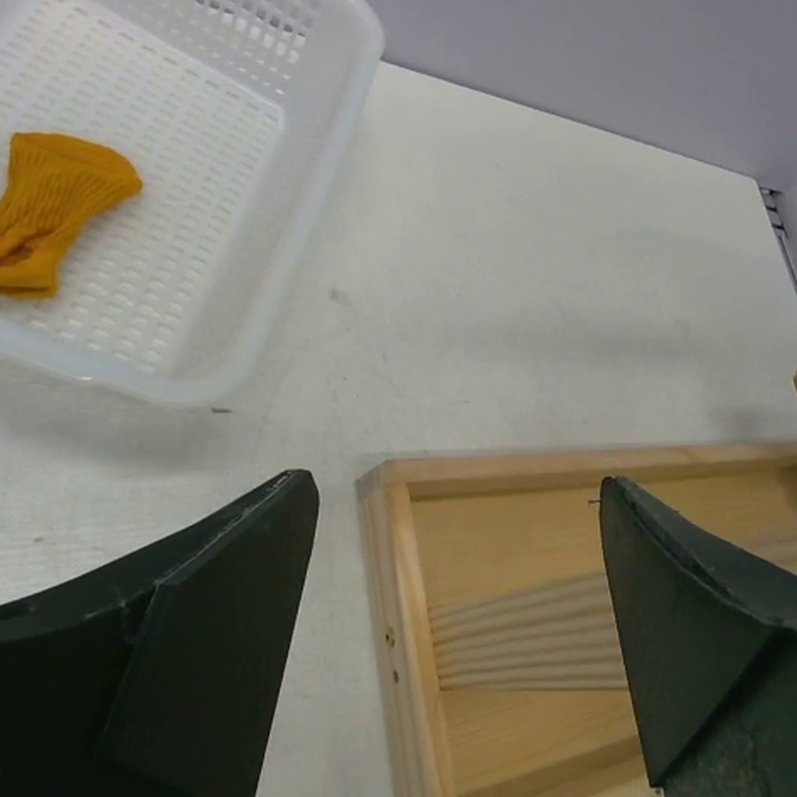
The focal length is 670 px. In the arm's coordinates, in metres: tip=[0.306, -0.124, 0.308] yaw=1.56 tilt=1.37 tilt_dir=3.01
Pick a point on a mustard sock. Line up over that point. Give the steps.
Mustard sock: pixel (66, 177)
Spot straight below the gripper: (215, 629)
Error right in the picture ≈ -0.140 m
Error up in the picture ≈ 0.251 m
Picture right, in the arm's axes = (cos(yaw), sin(yaw)) = (cos(1.56), sin(1.56)) = (0.011, 1.000)
Picture up, in the arm's axes = (-sin(yaw), cos(yaw)) = (-1.000, 0.011)
Move = error right × picture right + error up × picture up = -0.140 × (0.011, 1.000) + 0.251 × (-1.000, 0.011) = (-0.253, -0.137) m
Goal = tip + move = (0.306, -0.124) + (-0.253, -0.137) = (0.053, -0.261) m
Length of the move = √((-0.253)² + (-0.137)²) = 0.288 m
Lined up before moving (within 0.02 m)? 0.288 ≥ 0.02, so no
